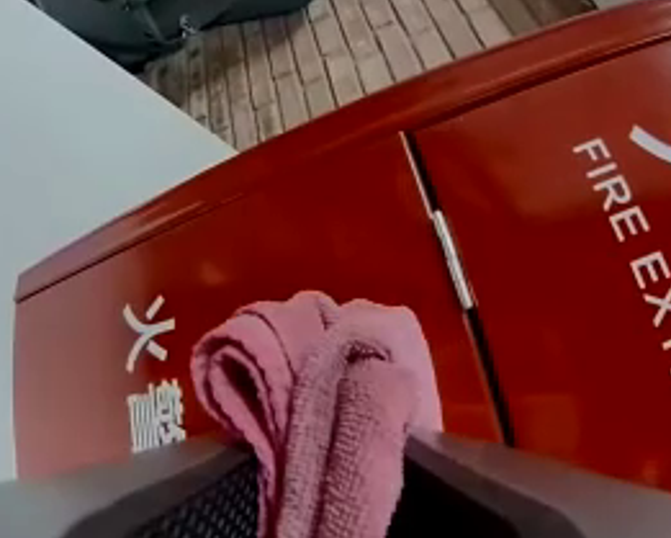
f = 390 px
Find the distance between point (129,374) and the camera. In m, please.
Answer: 0.18 m
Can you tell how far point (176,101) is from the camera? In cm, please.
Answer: 91 cm
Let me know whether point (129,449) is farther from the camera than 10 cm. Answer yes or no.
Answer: yes
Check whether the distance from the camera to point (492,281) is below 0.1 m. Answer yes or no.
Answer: no
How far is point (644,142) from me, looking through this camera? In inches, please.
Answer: 4 in
